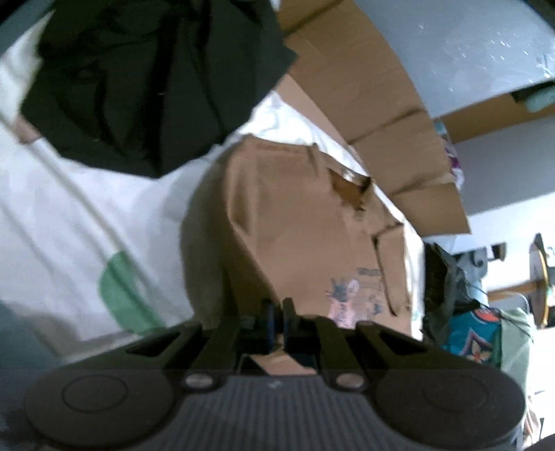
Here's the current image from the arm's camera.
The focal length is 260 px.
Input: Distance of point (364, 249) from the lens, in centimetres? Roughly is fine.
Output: The camera is 41 cm from point (364, 249).
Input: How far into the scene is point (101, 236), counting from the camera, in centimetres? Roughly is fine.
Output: It's about 15 cm away.
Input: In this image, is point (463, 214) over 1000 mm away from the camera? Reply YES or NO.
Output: NO
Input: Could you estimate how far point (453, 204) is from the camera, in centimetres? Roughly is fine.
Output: It's roughly 53 cm from the lens.
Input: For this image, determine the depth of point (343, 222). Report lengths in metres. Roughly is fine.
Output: Close to 0.38 m.
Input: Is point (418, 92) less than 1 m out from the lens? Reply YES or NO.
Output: YES
